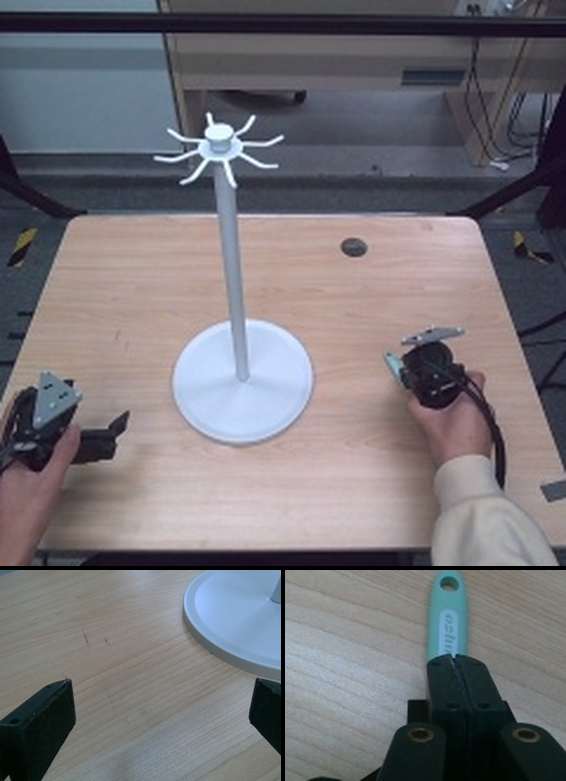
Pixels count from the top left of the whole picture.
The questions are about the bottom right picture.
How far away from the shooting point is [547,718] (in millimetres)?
122

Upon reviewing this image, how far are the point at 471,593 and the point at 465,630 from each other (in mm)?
19

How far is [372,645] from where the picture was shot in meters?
0.125

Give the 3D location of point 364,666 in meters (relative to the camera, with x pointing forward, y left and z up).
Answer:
(0.122, 0.023, 0.003)

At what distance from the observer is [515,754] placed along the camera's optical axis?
6.5 centimetres

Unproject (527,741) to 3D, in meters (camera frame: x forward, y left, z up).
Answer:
(0.069, -0.022, -0.014)

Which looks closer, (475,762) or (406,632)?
(475,762)

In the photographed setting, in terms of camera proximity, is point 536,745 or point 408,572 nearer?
point 536,745

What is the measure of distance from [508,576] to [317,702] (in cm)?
9.3

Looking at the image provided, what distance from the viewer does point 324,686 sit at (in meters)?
0.119

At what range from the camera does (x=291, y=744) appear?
0.370ft

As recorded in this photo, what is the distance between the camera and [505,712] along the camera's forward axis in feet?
0.249

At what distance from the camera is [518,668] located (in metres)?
0.126

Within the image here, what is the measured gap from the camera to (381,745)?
0.115 meters

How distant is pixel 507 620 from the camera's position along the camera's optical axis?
13.2cm

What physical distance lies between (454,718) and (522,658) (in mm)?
62

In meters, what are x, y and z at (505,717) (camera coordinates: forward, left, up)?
(0.076, -0.019, -0.010)

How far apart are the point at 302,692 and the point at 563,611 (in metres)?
0.109

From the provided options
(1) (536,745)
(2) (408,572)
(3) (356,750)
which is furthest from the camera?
(2) (408,572)

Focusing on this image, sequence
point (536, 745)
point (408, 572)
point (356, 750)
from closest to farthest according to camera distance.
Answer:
point (536, 745)
point (356, 750)
point (408, 572)

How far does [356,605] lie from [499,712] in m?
0.079

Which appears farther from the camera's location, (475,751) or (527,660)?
(527,660)

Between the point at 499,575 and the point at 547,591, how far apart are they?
21 millimetres
